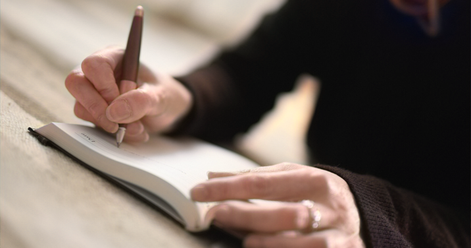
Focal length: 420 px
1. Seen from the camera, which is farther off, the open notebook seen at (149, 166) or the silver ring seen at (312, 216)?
The open notebook
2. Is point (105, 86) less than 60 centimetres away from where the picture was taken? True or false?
True
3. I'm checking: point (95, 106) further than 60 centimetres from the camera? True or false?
False
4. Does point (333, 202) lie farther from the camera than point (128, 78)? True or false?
False
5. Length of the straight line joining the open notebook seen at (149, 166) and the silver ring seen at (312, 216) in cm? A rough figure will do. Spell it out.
Twelve centimetres
